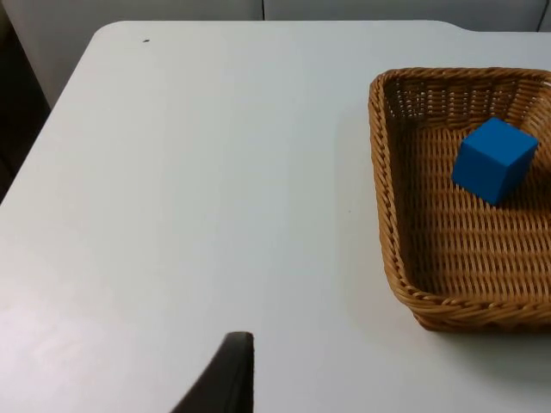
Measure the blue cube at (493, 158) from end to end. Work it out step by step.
True size ≈ 7.0 cm
Edges: (474, 193), (512, 126)
Size in pixels = sqrt((512 - 474)^2 + (193 - 126)^2) = 77 px
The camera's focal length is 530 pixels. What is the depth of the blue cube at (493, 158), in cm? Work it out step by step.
Distance = focal length * true size / size in pixels = 530 * 7.0 / 77 = 48.2 cm
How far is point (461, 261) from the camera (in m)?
0.469
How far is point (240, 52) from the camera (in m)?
0.724
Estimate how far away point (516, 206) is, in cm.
50.7
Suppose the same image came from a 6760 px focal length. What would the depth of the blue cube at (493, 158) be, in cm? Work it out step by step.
Distance = focal length * true size / size in pixels = 6760 * 7.0 / 77 = 614.5 cm
